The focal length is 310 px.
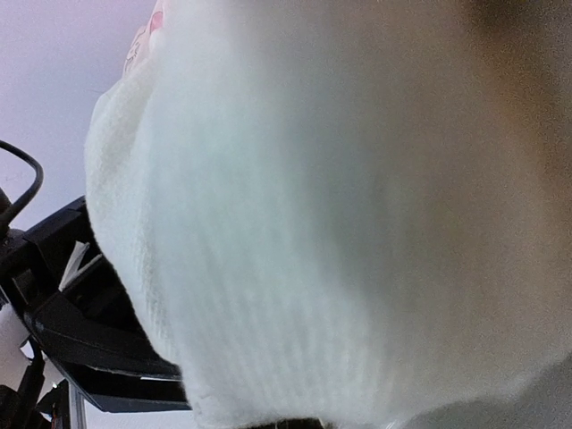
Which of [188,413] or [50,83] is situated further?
[50,83]

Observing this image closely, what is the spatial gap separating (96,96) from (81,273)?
44.9 cm

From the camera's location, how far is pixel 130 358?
0.274ft

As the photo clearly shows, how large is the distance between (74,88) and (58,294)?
1.528 feet

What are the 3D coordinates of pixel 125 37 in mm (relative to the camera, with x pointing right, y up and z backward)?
(-260, 300, -414)

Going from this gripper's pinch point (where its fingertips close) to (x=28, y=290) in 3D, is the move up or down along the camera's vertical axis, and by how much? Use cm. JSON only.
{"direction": "up", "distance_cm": 2.2}

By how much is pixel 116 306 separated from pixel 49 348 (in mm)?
33

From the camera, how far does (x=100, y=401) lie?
0.10 meters

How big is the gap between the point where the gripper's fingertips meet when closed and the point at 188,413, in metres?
0.11

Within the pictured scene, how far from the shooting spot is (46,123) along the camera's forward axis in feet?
1.28

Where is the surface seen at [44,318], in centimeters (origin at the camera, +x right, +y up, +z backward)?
(-8.2, -3.6, -8.1)

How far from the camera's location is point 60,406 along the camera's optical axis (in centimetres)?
31.2

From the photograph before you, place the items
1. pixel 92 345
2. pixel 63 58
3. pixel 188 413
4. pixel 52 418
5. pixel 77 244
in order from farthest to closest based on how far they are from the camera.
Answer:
pixel 63 58 → pixel 52 418 → pixel 188 413 → pixel 77 244 → pixel 92 345

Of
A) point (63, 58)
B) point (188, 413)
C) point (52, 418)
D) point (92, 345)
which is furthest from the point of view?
point (63, 58)

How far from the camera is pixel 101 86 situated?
1.380 ft

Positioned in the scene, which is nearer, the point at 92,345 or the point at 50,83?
the point at 92,345

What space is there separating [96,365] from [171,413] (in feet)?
0.38

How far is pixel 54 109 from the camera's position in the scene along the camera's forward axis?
1.286ft

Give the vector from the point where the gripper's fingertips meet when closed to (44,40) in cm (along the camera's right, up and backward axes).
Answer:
(-38.3, 33.6, -24.8)

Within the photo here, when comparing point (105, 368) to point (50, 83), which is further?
point (50, 83)

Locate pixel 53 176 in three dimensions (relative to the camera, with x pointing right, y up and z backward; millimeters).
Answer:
(-384, 65, -421)

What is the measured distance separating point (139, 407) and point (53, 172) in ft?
1.57

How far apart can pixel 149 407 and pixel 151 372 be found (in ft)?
0.10

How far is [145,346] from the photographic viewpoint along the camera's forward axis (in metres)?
0.09

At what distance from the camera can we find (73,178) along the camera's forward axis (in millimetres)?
442

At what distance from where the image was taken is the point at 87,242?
12.2cm
